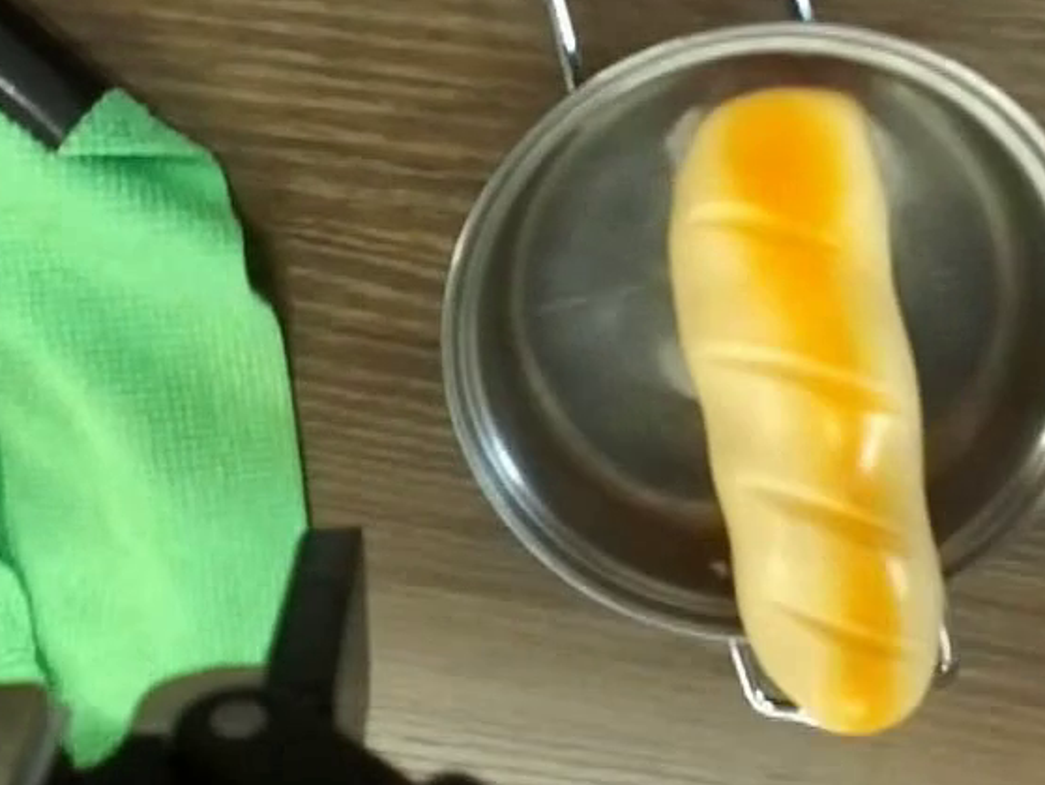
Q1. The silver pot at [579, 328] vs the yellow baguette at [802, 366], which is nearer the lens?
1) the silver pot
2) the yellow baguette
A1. 2

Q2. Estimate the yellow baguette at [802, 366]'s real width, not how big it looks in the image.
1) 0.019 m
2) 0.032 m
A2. 2

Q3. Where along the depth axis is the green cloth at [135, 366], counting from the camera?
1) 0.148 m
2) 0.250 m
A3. 2

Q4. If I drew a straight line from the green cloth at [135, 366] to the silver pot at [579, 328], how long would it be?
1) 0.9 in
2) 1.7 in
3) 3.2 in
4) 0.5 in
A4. 3

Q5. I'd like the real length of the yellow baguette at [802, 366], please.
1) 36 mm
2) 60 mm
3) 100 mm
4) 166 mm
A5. 3

